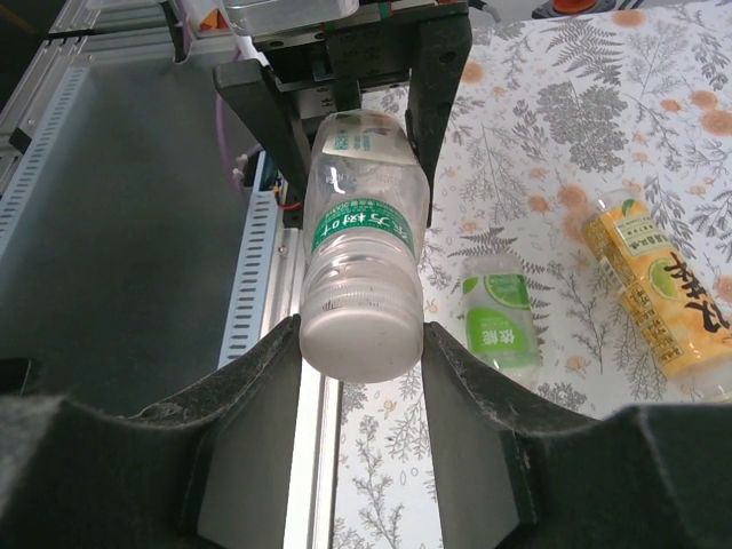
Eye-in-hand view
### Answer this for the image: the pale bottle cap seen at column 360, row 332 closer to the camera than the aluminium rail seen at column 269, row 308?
Yes

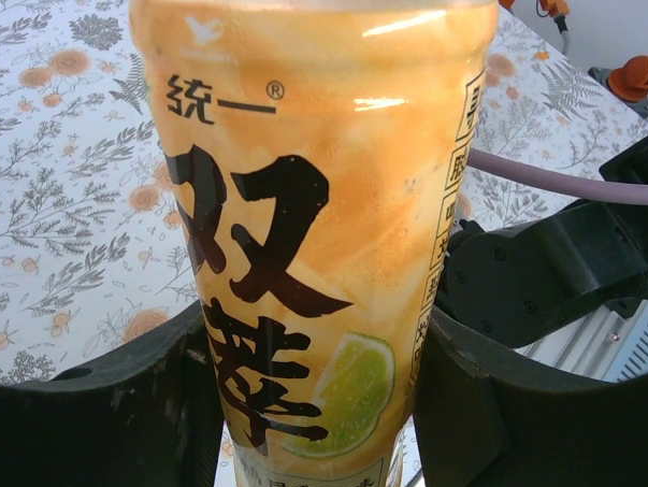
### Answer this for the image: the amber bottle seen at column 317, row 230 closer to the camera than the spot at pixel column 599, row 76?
Yes

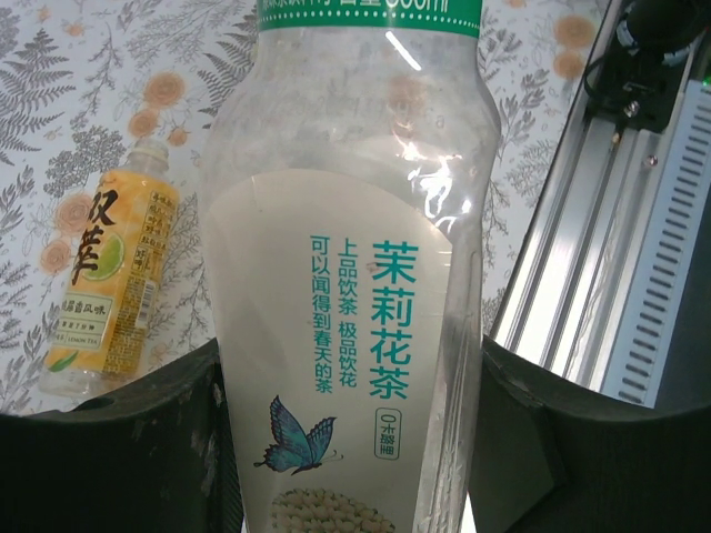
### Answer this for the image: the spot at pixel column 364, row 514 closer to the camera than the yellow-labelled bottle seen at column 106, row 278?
Yes

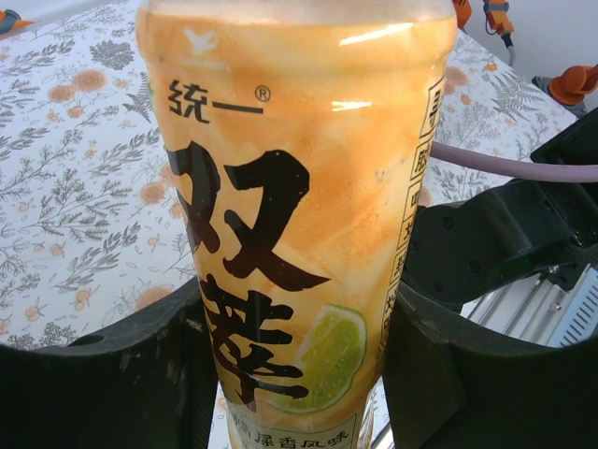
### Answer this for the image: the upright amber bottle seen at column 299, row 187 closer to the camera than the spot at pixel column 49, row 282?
Yes

